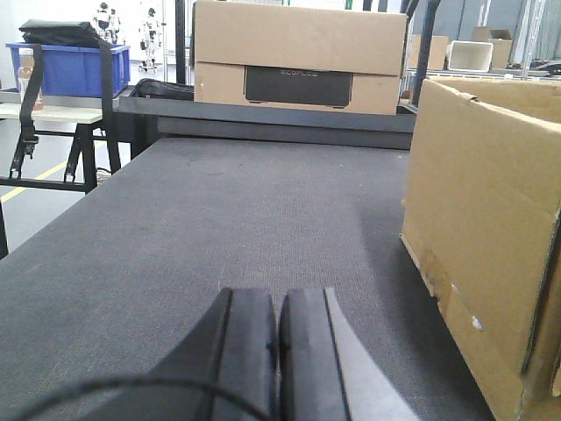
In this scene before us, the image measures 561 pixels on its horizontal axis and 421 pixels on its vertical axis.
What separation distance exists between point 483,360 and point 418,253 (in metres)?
0.175

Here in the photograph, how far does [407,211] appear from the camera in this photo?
0.519 m

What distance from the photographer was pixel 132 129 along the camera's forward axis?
3.855 ft

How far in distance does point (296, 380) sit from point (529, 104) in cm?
52.6

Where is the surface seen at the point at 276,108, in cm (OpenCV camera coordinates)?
(1.5, -18.9, 98.1)

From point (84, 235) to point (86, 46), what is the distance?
969mm

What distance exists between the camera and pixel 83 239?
498 millimetres

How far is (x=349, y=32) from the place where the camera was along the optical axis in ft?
3.185

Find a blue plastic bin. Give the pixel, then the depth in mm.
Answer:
[75,67], 1296 mm

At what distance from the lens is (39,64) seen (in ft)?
4.219

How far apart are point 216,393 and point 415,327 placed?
34.3 cm

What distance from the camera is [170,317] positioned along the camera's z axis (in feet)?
1.209

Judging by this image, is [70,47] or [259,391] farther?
[70,47]

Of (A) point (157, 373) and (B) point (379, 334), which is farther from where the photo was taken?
(B) point (379, 334)

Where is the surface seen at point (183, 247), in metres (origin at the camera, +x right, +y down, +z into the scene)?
(-0.098, 0.063, 0.491)

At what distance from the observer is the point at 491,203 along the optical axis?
0.293m

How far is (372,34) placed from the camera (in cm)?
98.3

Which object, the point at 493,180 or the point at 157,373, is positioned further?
the point at 493,180
